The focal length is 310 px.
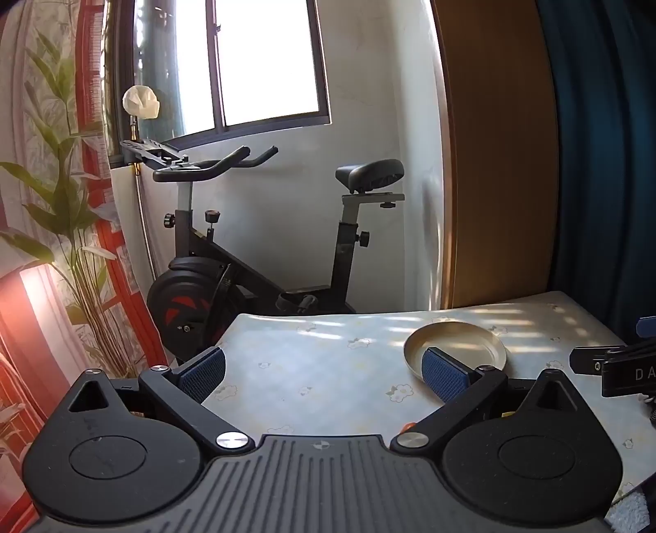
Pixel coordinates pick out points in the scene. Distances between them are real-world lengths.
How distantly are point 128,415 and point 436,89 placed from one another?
0.79 m

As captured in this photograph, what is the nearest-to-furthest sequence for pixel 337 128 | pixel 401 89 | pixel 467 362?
pixel 467 362
pixel 401 89
pixel 337 128

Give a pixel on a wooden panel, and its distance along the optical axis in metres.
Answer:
[500,156], 0.571 metres

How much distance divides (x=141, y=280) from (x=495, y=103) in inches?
57.69

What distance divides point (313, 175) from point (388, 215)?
353 millimetres

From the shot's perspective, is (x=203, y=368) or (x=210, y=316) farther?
(x=210, y=316)

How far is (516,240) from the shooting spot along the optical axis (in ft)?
2.13

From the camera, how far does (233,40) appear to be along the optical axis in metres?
1.06

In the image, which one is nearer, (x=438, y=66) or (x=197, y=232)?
(x=438, y=66)

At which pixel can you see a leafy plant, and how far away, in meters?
[70,213], 0.530 meters

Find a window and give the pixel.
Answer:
(246, 62)

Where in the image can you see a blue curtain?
(607,164)

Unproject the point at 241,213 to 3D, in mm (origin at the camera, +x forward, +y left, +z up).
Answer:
(1281, 351, 277)

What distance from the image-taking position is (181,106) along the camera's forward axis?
3.984 ft

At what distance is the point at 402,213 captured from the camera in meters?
1.24

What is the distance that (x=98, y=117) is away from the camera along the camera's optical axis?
1.928 ft

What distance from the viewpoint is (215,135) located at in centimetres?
124.1

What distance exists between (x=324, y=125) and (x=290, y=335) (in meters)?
0.86

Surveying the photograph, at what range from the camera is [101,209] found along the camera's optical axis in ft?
2.13

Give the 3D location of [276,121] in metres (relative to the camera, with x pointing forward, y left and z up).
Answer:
(1.238, 0.203, 0.698)

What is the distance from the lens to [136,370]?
2.426 ft

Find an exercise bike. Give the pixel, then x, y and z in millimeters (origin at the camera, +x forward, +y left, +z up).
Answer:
[247,274], at (1070, 264, 9)
